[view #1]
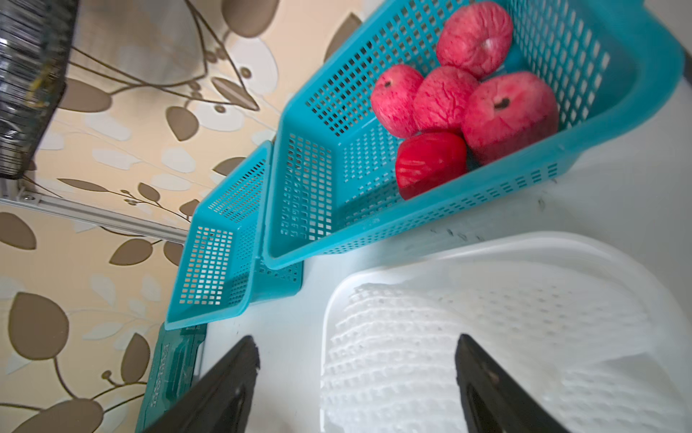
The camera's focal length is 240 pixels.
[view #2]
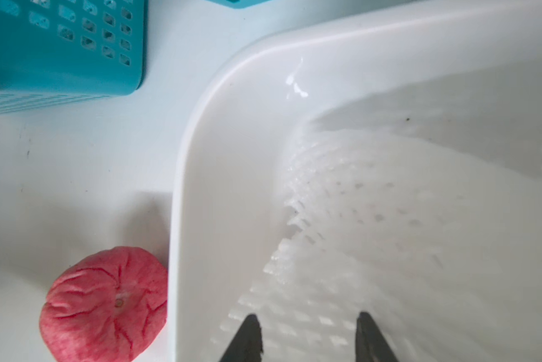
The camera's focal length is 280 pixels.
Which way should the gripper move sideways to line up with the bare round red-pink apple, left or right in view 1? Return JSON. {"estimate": "right"}
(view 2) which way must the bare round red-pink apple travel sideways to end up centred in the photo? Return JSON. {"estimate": "right"}
